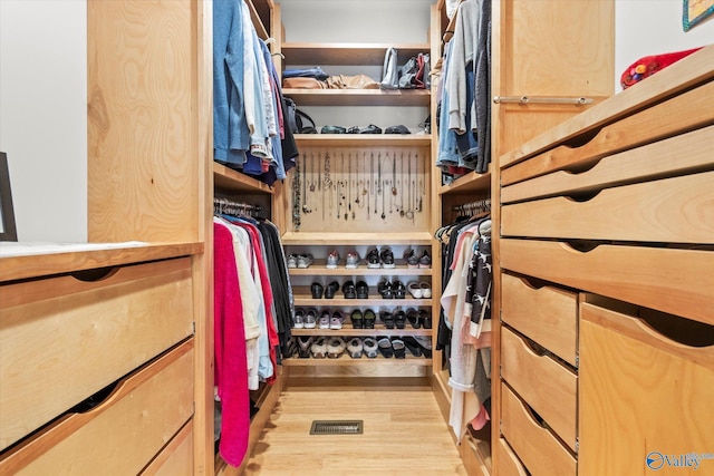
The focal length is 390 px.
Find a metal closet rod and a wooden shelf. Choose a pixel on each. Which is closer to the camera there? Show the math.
Metal closet rod: pixel (541, 99), depth: about 146.1 cm
Wooden shelf: pixel (355, 239), depth: about 245.7 cm
Compare the depths: 146.1 < 245.7
Closer: metal closet rod
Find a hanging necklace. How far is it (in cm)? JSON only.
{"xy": [296, 196], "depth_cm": 266.9}
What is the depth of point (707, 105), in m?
0.820
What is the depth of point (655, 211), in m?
0.896
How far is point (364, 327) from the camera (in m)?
2.445
